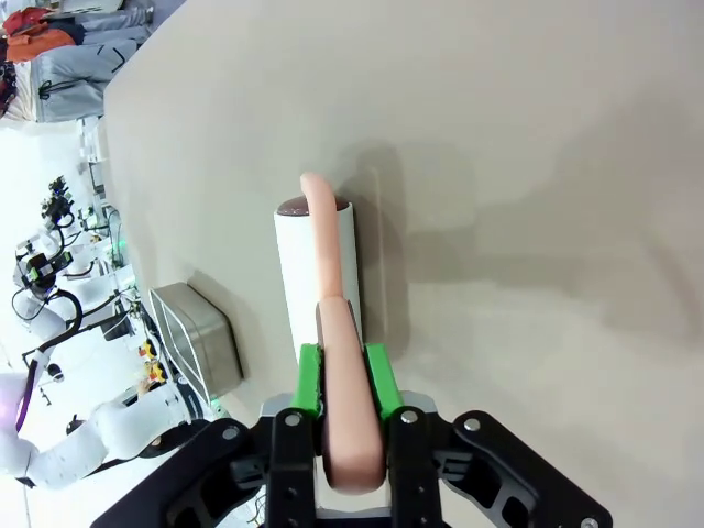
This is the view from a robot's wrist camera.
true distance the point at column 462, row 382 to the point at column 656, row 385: 11 cm
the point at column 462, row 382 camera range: 22 cm
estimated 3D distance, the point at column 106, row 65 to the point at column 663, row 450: 178 cm
